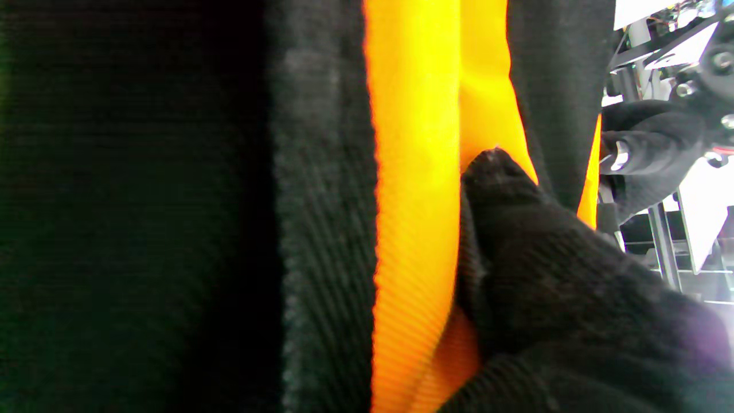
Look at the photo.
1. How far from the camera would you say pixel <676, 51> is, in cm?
66.5 centimeters
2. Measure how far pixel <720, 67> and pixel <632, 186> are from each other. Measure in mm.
81 millimeters
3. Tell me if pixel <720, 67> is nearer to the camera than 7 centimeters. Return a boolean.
false
